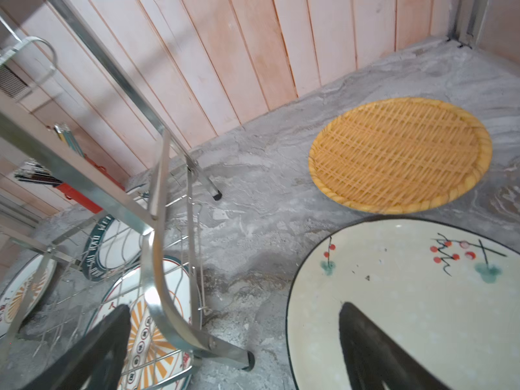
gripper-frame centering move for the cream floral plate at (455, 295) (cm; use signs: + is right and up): 18.1, -6.2
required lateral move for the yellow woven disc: right
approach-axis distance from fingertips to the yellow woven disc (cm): 19.3
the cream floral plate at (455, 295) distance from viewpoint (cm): 17.6
